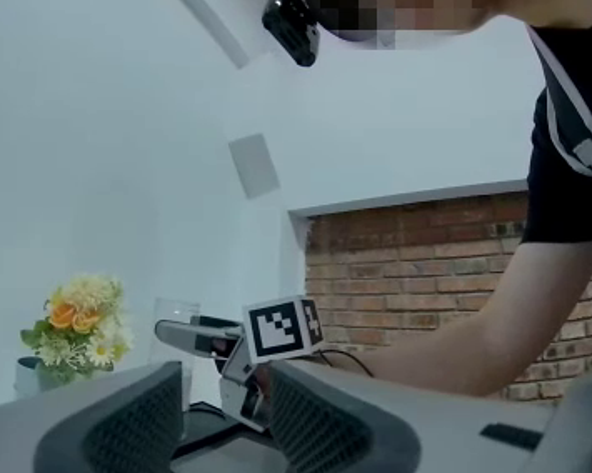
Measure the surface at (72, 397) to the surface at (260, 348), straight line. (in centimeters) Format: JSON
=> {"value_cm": 21}
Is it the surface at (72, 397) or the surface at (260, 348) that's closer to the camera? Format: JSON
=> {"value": "surface at (72, 397)"}
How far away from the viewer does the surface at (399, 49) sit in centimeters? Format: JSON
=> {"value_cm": 97}
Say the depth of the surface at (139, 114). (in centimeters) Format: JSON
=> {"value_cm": 52}
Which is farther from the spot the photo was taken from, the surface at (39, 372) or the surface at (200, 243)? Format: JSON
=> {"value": "surface at (200, 243)"}
